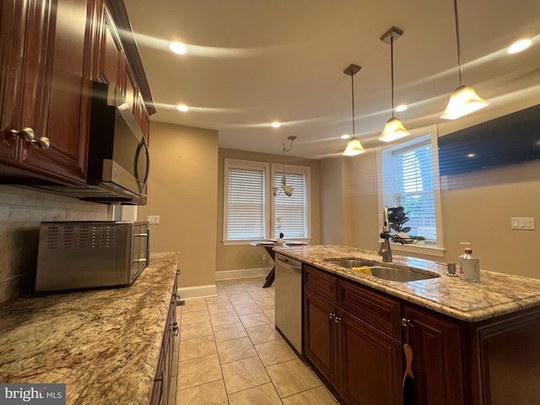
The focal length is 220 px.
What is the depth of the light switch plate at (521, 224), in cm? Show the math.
Edge pixels: (510, 223), (534, 223)
True size ≈ 25.4 cm
Size in the image = 534 − 510 = 24 px
Depth = focal length × true size ÷ size in the image = 220 × 25.4 ÷ 24 = 232.8 cm
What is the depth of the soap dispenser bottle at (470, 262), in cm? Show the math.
Edge pixels: (467, 242), (470, 281)
True size ≈ 21.9 cm
Size in the image = √((470 − 467)² + (281 − 242)²) = 39 px
Depth = focal length × true size ÷ size in the image = 220 × 21.9 ÷ 39 = 123.5 cm
